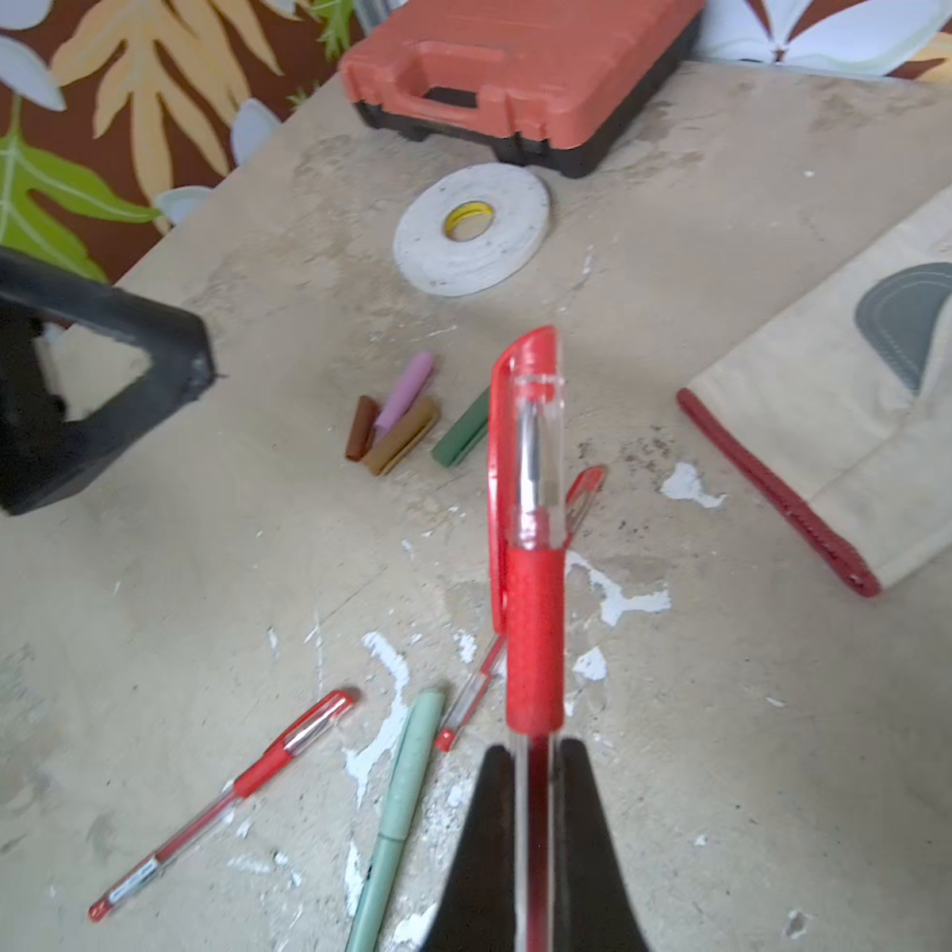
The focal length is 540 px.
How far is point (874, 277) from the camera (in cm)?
28.9
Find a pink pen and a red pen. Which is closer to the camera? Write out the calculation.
Pink pen: at (420, 368), depth ≈ 34.5 cm
Red pen: at (313, 722), depth ≈ 26.4 cm
Compare the depths: 26.4 < 34.5
Closer: red pen
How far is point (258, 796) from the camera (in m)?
0.260
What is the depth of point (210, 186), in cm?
58.5
